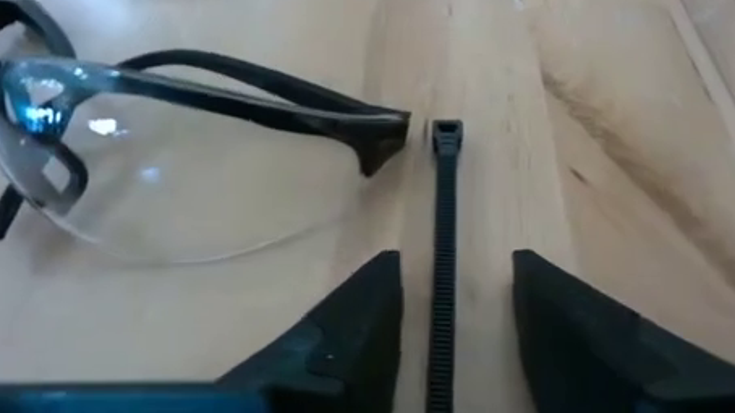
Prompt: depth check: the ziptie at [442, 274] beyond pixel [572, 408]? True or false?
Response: true

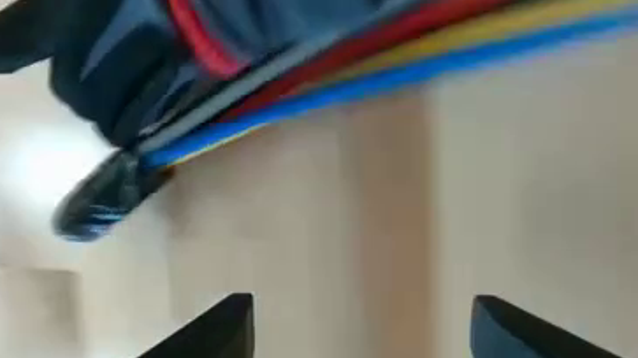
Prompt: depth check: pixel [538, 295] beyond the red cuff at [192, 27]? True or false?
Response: true

